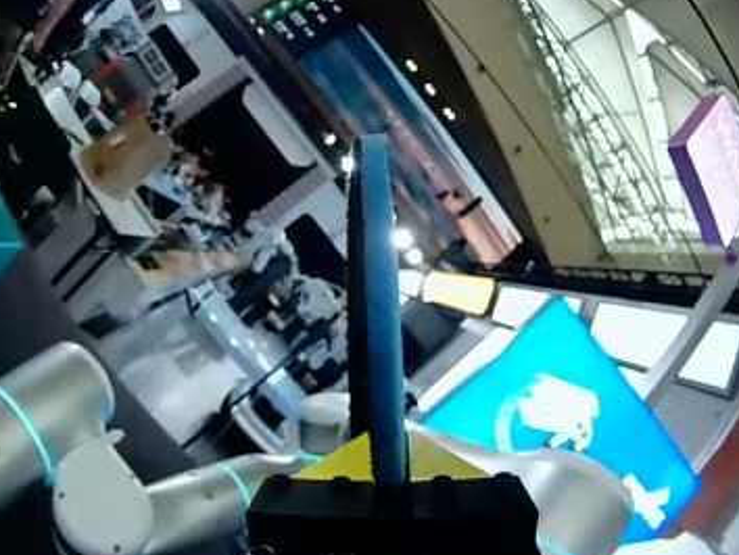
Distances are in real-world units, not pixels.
direct distance pixel (520, 347)–pixel (518, 439) - 0.30 m
nearer of pixel (341, 55) and pixel (34, 374) - pixel (34, 374)
farther item, pixel (600, 240) vs pixel (107, 357) - pixel (600, 240)
real distance pixel (600, 240) to pixel (443, 101) - 3.19 m
